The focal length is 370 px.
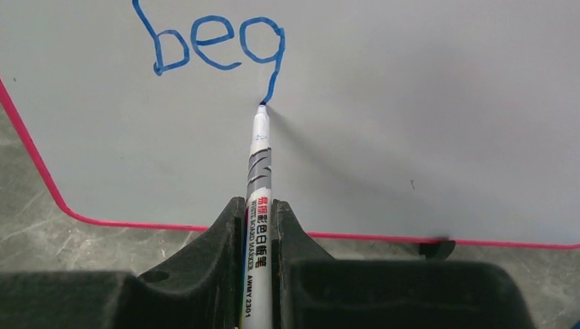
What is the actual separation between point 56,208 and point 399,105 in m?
0.266

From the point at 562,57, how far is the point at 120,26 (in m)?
0.201

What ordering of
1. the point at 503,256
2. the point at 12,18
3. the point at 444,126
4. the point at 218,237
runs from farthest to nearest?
the point at 503,256, the point at 444,126, the point at 12,18, the point at 218,237

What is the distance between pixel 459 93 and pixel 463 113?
0.015m

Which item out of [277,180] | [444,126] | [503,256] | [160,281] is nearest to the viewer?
[160,281]

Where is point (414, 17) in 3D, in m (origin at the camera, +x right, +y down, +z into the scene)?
(0.053, -0.062, 0.158)

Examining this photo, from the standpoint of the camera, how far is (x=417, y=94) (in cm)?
18.8

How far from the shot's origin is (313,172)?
230 mm

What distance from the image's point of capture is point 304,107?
7.57 inches

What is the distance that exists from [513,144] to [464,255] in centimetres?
14.6

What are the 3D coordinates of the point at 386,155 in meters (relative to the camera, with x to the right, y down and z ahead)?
(0.057, -0.006, 0.221)

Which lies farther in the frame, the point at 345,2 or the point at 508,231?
the point at 508,231

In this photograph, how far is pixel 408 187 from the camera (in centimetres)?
24.5

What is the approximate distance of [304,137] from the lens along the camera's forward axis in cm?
20.8

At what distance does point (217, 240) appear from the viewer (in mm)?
100

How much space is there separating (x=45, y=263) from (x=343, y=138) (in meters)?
0.250

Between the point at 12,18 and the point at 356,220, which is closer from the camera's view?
the point at 12,18

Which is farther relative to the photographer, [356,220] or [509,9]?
[356,220]

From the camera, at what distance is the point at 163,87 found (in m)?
0.180

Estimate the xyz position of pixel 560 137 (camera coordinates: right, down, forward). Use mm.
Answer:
(154, -16, 215)

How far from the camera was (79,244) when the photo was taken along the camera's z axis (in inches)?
11.23

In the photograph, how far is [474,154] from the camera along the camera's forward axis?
223mm

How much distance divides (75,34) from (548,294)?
41.3 centimetres
